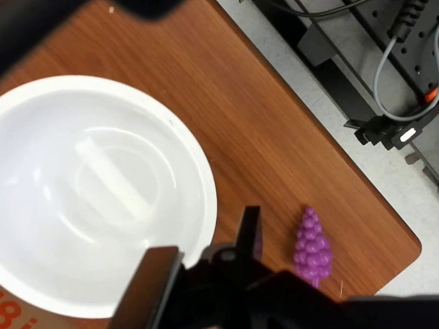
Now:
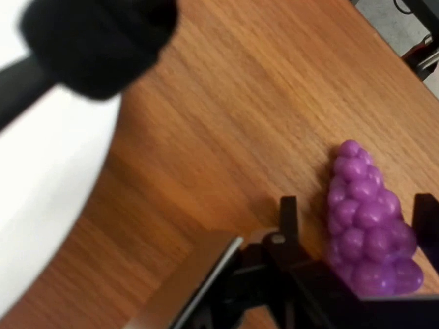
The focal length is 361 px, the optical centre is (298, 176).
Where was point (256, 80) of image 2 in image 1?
[271, 176]
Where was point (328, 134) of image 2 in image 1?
[304, 202]
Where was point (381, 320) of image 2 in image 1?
on the gripper
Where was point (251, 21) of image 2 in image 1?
[270, 147]
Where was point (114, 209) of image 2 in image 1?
hidden
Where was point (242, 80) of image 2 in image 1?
[264, 176]
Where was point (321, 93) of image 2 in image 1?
[302, 182]
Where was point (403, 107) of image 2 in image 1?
[345, 188]
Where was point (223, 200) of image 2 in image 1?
hidden
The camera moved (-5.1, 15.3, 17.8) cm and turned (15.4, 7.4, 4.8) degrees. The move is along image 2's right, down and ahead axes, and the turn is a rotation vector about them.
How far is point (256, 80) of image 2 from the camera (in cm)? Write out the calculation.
In image 1: (271, 176)
Lens distortion: small
Without the rotation = (271, 176) rotated by (-15.4, -7.4, -4.8) degrees = (226, 281)
Shift in y = 281 - 80 = 201 px
Pixels from centre = 281 - 176 = 105 px
Depth = (focal length * move down - pixels from centre * move ahead) / shift = (361 * 15.3 - 105 * 17.8) / 201 = (5523.3 - 1869) / 201 = 3654.3 / 201 = 18.2 cm
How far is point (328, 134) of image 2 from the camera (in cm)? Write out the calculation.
In image 1: (304, 202)
Lens distortion: small
Without the rotation = (304, 202) rotated by (-15.4, -7.4, -4.8) degrees = (263, 306)
Shift in y = 306 - 134 = 172 px
Pixels from centre = 306 - 176 = 130 px
Depth = (focal length * move down - pixels from centre * move ahead) / shift = (361 * 15.3 - 130 * 17.8) / 172 = (5523.3 - 2314) / 172 = 3209.3 / 172 = 18.7 cm
